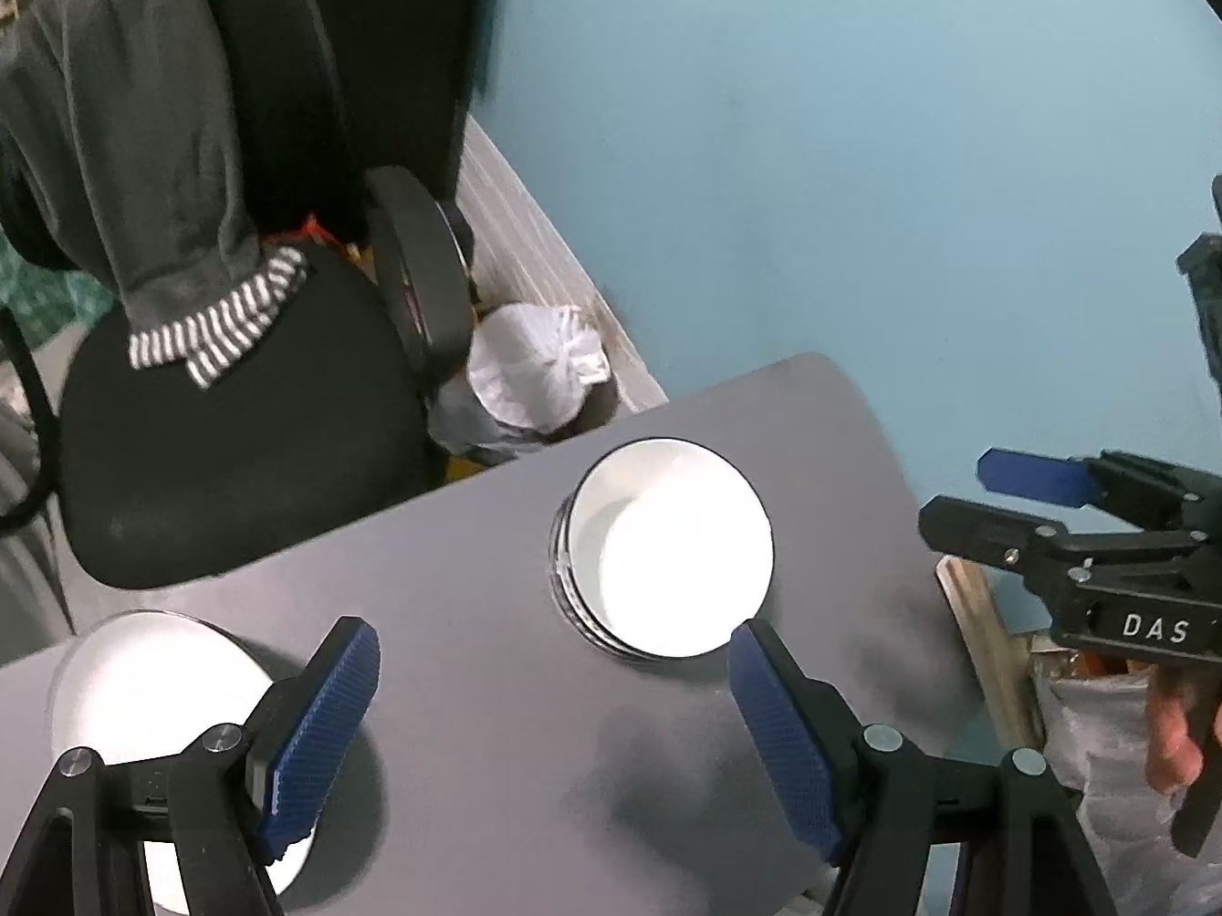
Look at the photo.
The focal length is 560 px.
<question>The tied white plastic bag at (x=536, y=359) doesn't move. Which way, right or left, does the striped cloth at (x=212, y=338) need to travel in the image to reach it?</question>
<answer>Right</answer>
<question>Is the tied white plastic bag at (x=536, y=359) narrow enough to fit between fingers that open to 500 millimeters?</question>
<answer>Yes</answer>
